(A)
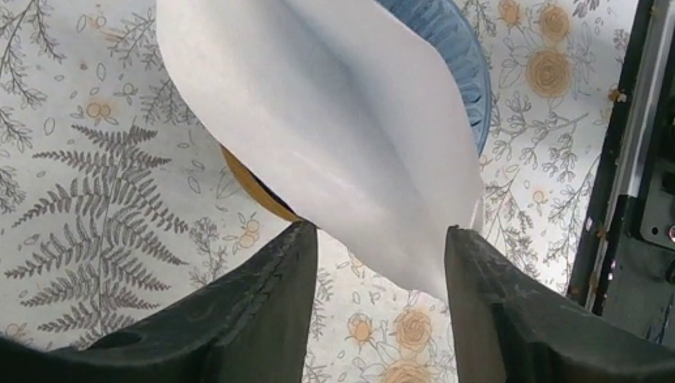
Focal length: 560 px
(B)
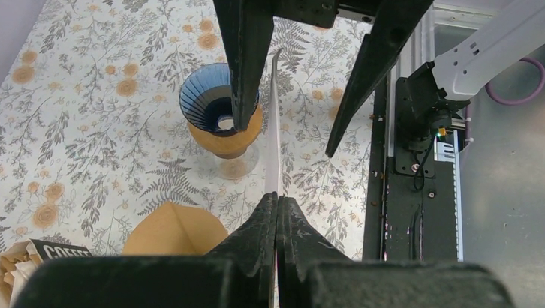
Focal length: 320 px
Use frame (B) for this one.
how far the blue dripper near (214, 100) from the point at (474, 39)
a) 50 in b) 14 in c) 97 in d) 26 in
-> b
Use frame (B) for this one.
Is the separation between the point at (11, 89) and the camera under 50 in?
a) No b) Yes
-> b
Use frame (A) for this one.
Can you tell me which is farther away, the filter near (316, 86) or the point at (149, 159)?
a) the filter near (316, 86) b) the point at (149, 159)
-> b
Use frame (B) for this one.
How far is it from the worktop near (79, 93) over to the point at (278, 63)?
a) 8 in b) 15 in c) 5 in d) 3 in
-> b
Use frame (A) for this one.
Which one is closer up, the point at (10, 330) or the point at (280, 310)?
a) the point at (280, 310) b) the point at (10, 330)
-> a
